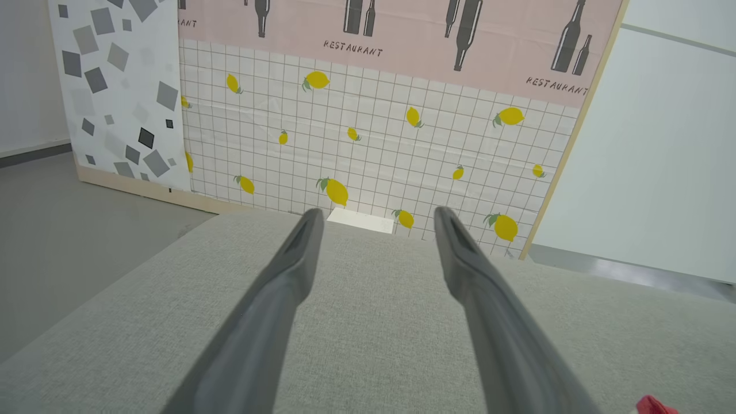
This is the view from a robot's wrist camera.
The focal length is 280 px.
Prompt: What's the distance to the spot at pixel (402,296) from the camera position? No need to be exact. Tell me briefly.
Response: 13 inches from the camera.

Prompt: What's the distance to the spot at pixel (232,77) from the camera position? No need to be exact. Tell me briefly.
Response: 35 inches from the camera.

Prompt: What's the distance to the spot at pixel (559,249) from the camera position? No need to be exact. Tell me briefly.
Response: 45 inches from the camera.

